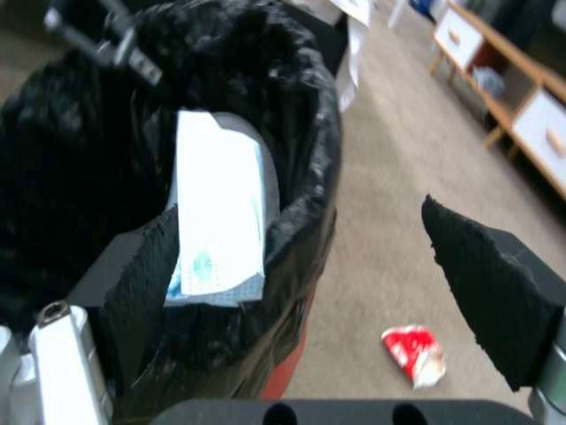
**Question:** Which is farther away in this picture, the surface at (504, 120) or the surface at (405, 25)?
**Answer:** The surface at (405, 25)

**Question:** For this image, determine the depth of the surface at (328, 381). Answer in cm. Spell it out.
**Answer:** Sixty centimetres

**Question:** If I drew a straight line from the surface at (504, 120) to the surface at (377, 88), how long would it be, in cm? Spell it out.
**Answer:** Eighty-one centimetres

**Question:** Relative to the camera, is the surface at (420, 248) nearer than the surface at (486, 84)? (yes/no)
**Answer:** Yes

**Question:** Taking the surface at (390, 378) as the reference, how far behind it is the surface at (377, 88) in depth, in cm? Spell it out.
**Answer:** One hundred five centimetres

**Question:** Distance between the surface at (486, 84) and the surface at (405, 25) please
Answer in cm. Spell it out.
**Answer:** One hundred fifty-two centimetres

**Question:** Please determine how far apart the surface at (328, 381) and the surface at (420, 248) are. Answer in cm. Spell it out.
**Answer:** Fifty-five centimetres

